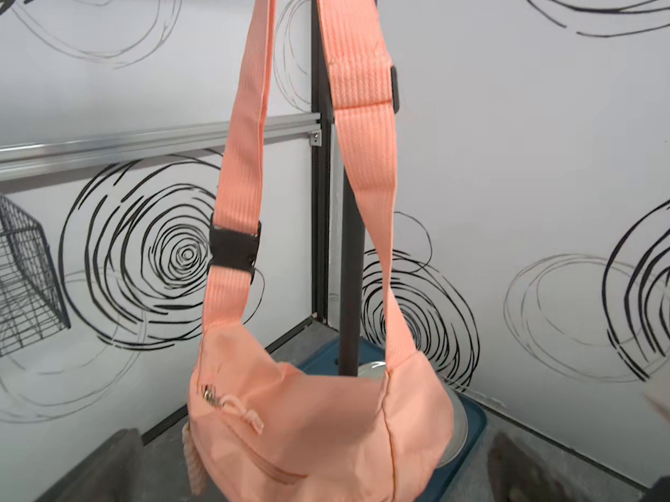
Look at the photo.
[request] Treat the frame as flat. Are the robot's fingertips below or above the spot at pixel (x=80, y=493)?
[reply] above
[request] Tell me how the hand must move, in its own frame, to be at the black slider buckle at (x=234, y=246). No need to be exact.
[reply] left 65 mm, then down 48 mm, then forward 194 mm
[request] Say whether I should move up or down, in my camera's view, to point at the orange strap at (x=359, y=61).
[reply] up
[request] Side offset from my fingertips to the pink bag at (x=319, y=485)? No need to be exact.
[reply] right 4 mm
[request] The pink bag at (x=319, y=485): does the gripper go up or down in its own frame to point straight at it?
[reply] down
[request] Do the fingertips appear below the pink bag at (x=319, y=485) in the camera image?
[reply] no
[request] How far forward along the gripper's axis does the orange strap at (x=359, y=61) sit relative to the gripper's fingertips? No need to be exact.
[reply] 179 mm
